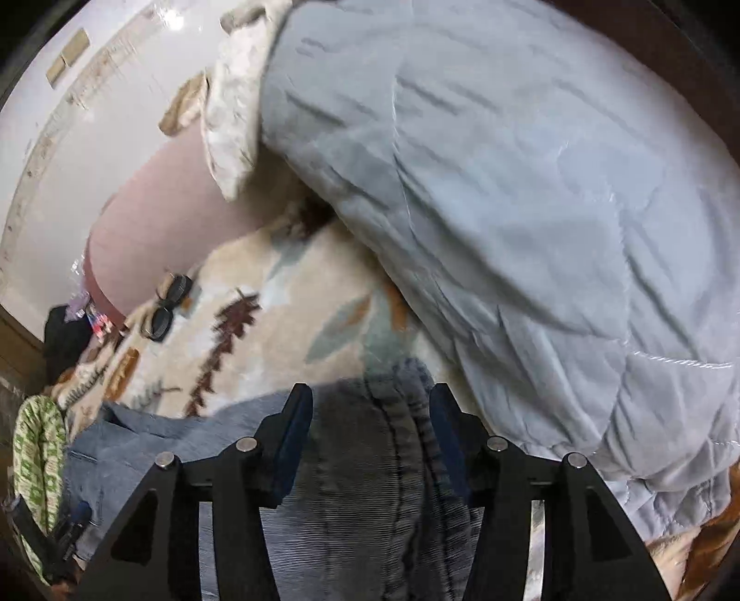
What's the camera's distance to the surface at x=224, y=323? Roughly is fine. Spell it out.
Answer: twenty-eight centimetres
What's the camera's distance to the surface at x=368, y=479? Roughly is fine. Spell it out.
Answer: fifteen centimetres
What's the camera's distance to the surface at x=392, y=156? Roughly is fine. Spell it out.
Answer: eleven centimetres
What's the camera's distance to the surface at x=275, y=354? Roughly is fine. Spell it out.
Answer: twenty-three centimetres
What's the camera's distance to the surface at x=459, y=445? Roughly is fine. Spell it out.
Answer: eight centimetres
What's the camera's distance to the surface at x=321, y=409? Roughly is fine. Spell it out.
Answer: eighteen centimetres
